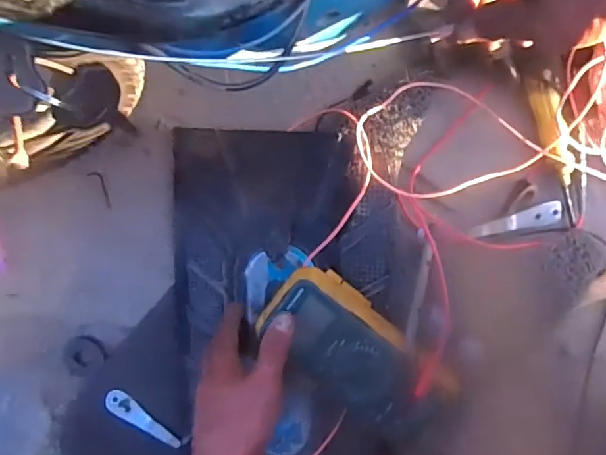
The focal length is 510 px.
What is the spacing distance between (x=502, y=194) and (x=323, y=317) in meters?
0.212

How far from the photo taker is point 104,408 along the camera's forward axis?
2.128ft

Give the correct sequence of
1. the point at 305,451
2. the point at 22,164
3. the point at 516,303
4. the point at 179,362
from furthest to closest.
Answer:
the point at 179,362 → the point at 305,451 → the point at 516,303 → the point at 22,164

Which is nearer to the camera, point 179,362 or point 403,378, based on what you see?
point 403,378

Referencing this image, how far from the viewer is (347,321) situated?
468mm

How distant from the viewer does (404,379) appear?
0.469 meters

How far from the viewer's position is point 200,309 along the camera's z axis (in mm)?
586

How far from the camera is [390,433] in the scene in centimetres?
51.0

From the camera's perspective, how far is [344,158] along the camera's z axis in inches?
19.51

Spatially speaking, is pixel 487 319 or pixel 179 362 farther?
pixel 179 362

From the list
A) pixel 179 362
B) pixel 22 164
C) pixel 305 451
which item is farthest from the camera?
pixel 179 362

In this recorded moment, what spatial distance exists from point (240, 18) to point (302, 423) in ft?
1.424

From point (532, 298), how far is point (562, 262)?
0.047 metres

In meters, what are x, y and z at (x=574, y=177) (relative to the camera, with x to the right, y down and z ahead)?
(0.268, -0.049, 0.475)

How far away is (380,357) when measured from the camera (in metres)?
0.469

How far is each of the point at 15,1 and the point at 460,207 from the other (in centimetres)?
41.1

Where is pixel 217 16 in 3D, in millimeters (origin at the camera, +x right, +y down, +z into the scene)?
(-37, -95, 235)

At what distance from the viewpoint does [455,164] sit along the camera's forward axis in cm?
51.4

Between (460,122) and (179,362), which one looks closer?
(460,122)

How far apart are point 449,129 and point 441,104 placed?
0.027 meters

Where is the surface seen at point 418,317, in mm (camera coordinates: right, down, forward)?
(109, 83, 464)

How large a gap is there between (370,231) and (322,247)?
1.92 inches

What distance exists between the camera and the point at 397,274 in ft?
1.645
